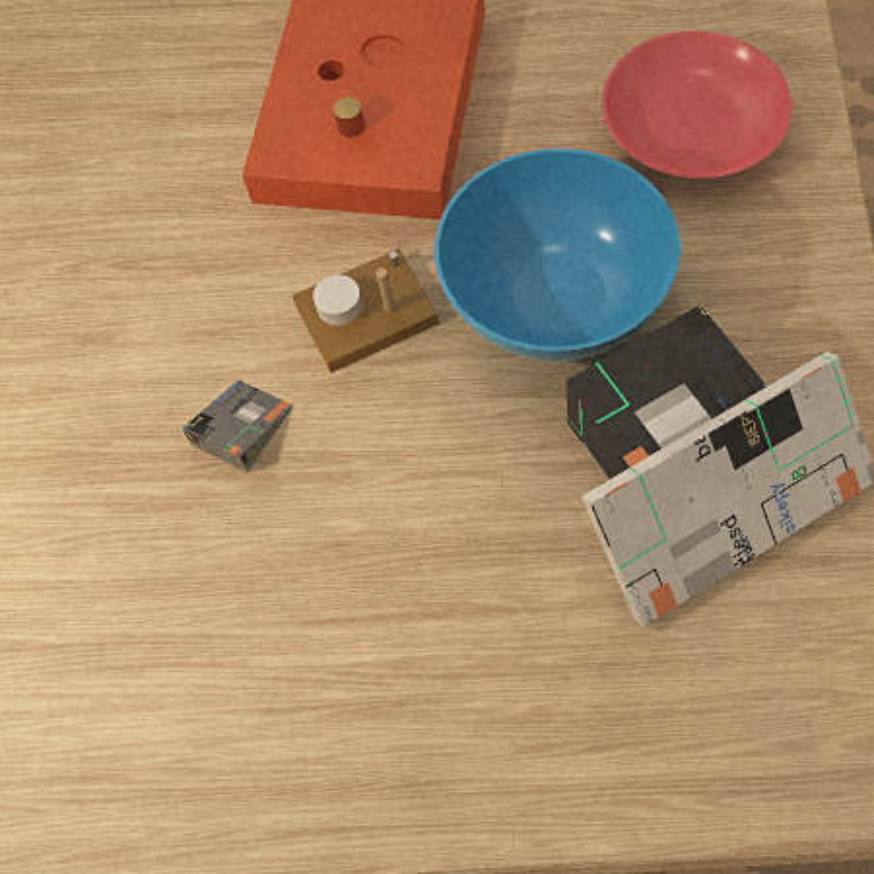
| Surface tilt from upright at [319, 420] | 90° |
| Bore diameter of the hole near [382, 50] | 3 cm |
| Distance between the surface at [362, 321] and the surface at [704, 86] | 31 cm |
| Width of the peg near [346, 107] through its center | 2 cm |
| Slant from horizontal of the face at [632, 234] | 53° |
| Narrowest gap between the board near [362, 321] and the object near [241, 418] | 3 cm |
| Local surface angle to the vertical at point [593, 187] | 26° |
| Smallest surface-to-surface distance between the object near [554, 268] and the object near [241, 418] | 12 cm |
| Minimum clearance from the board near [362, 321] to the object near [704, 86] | 17 cm |
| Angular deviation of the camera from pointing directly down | 28° |
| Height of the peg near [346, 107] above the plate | 2 cm |
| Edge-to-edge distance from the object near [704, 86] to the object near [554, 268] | 4 cm |
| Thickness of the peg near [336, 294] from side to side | 3 cm |
